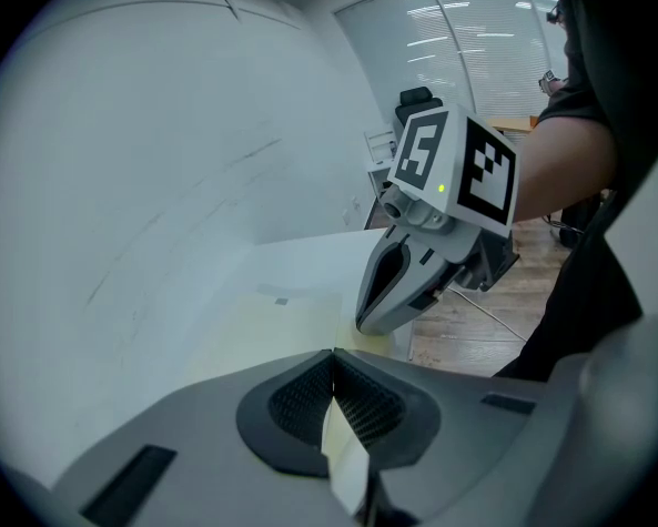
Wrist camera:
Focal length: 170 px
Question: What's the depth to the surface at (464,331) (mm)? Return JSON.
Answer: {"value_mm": 722}

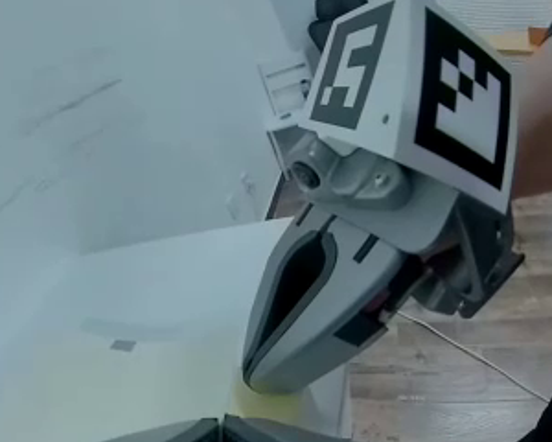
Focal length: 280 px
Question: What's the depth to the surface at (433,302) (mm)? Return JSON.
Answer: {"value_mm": 142}

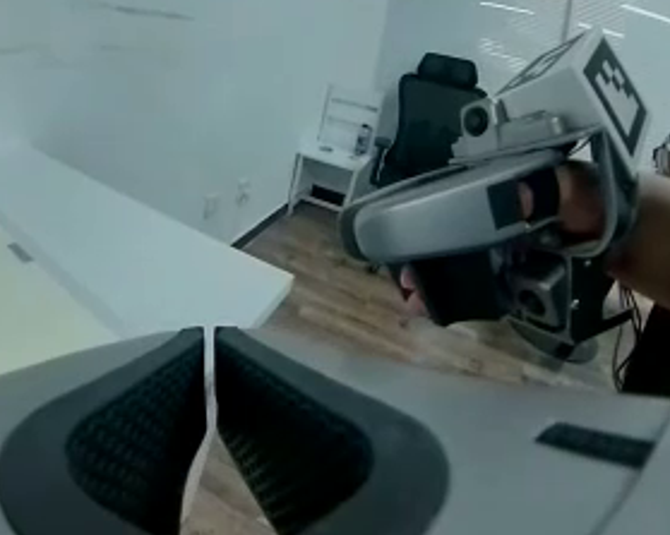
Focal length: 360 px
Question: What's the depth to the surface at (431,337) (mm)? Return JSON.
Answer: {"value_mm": 1736}

